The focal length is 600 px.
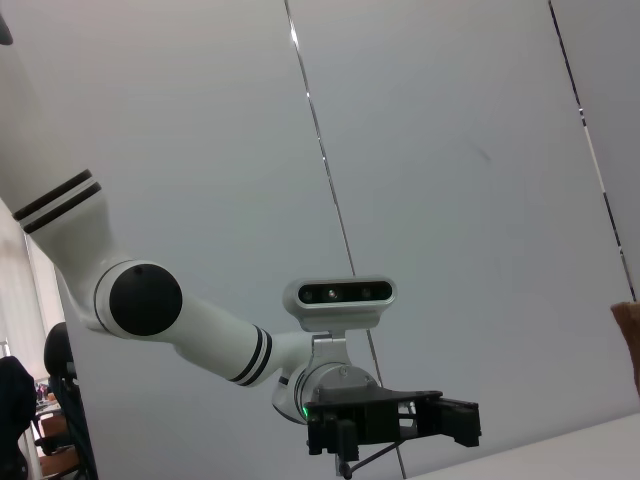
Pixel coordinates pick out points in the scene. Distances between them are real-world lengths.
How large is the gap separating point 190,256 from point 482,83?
52.5 centimetres

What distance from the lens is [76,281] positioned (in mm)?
519

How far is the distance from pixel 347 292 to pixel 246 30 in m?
0.527

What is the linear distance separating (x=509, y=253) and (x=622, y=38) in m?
0.361

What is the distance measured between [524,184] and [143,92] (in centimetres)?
59.2

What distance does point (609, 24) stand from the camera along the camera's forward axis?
92.6 cm

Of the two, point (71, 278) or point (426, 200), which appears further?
point (426, 200)

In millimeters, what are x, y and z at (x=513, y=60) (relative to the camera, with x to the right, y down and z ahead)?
(296, -287, 970)

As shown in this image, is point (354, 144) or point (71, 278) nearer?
point (71, 278)

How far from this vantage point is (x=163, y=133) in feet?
2.874

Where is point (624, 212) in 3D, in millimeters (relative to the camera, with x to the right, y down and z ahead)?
(461, -45, 949)

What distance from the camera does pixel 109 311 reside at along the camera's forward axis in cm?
49.6

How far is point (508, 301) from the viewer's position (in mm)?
933

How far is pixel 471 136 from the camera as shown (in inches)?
37.39

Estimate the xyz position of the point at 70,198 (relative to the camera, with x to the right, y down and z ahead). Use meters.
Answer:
(-0.207, -0.034, 0.493)

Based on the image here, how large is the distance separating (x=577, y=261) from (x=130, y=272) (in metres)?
0.711

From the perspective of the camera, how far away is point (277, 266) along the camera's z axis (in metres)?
0.881

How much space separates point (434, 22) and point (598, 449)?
674 millimetres

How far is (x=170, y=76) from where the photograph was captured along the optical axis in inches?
34.95

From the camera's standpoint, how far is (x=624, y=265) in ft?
3.150
